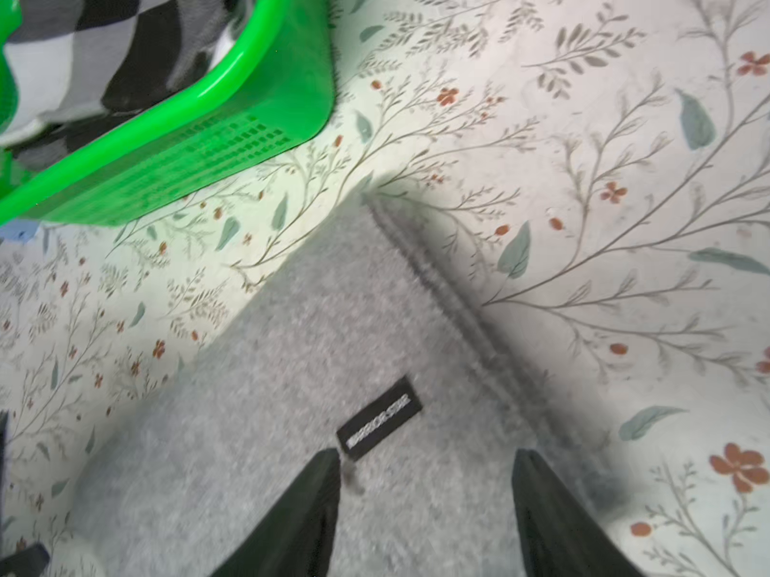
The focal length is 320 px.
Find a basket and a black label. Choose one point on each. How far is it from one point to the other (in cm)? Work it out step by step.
Basket: at (259, 105), depth ≈ 21.4 cm
Black label: at (397, 405), depth ≈ 16.4 cm
Gap across the image ≈ 19.3 cm
Depth gap = 21.4 − 16.4 = 5.0 cm
Distance = √(gap across the image² + depth gap²) = √(19.3² + 5.0²) = 19.9 cm
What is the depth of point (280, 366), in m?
0.19
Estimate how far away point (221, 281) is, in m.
0.29
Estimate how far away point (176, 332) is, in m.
0.30
